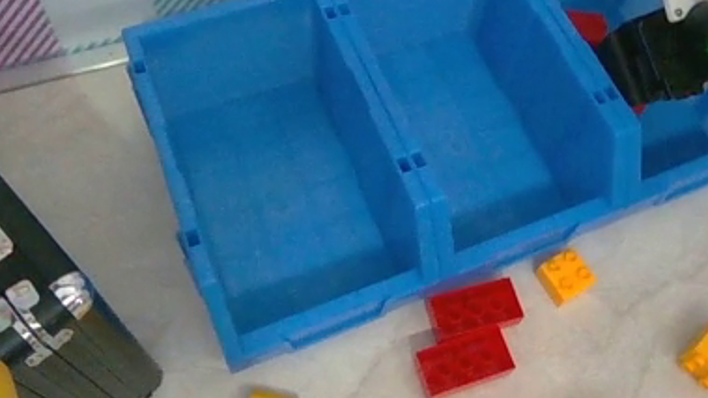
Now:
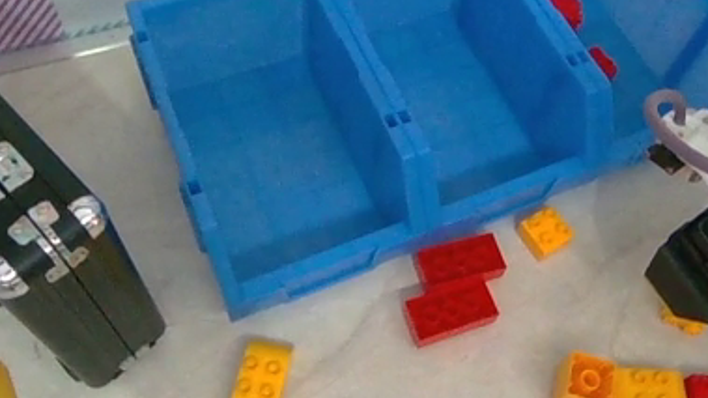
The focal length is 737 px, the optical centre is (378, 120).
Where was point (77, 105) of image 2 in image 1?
[73, 129]
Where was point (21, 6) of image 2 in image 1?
[15, 24]
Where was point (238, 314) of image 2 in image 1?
[238, 366]
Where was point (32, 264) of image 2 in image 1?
[10, 351]
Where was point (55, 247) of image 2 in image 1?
[34, 332]
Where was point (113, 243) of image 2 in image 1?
[101, 314]
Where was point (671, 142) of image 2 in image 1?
moved
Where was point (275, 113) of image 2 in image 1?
[281, 140]
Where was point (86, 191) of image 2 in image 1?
[71, 266]
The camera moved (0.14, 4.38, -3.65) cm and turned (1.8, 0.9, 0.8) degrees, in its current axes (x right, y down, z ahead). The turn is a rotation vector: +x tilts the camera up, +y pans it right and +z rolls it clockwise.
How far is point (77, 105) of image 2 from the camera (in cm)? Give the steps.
In image 1: (73, 129)
Lens distortion: small
Without the rotation = (73, 129) rotated by (-1.8, -0.9, -0.8) degrees = (59, 157)
Disparity in y = 157 − 105 = 52 px
Pixels from centre = 157 − 120 = 37 px
Depth = (focal length × move down − pixels from centre × move ahead) ÷ disparity = (737 × 4.38 − 37 × (-3.65)) ÷ 52 = (3228.06 − (-135.05)) ÷ 52 = 3363.11 ÷ 52 = 64.7 cm
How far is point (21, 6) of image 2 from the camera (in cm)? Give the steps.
In image 1: (15, 24)
Lens distortion: small
Without the rotation = (15, 24) rotated by (-1.8, -0.9, -0.8) degrees = (1, 52)
Disparity in y = 52 − 6 = 46 px
Pixels from centre = 52 − 120 = -68 px
Depth = (focal length × move down − pixels from centre × move ahead) ÷ disparity = (737 × 4.38 − (-68) × (-3.65)) ÷ 46 = (3228.06 − 248.2) ÷ 46 = 2979.86 ÷ 46 = 64.8 cm
